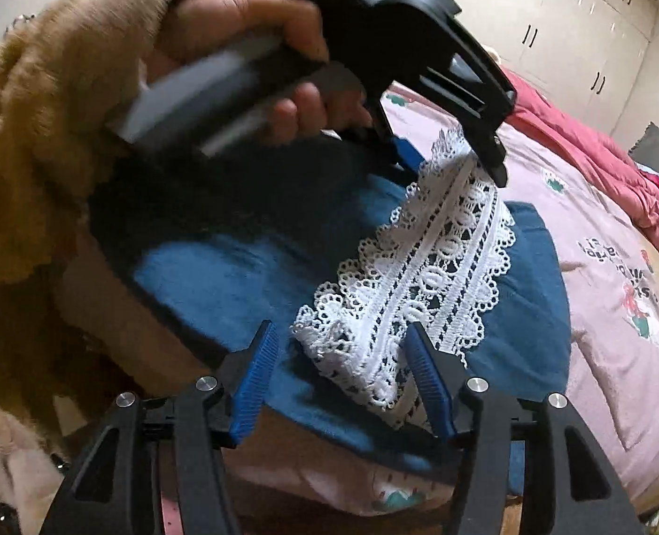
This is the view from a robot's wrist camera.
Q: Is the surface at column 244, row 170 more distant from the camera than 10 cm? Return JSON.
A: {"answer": true}
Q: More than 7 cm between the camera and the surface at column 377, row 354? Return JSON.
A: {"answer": true}
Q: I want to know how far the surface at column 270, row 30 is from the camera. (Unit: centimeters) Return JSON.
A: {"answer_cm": 10.5}
